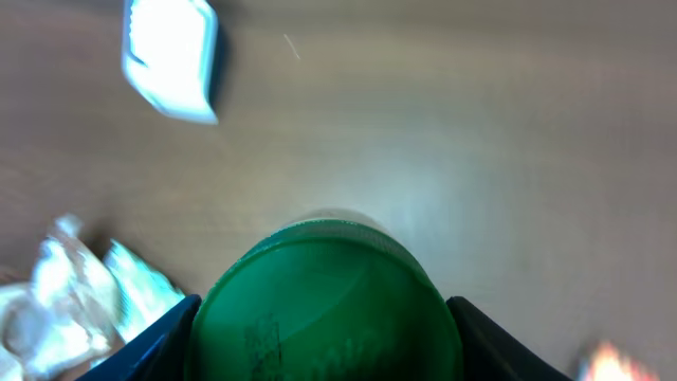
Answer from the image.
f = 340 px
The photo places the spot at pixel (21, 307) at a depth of 36.8 centimetres.
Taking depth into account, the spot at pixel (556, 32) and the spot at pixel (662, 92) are 12.7 centimetres apart.
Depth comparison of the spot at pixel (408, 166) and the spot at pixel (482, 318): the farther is the spot at pixel (408, 166).
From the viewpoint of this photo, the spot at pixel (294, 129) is 41.5 centimetres away.
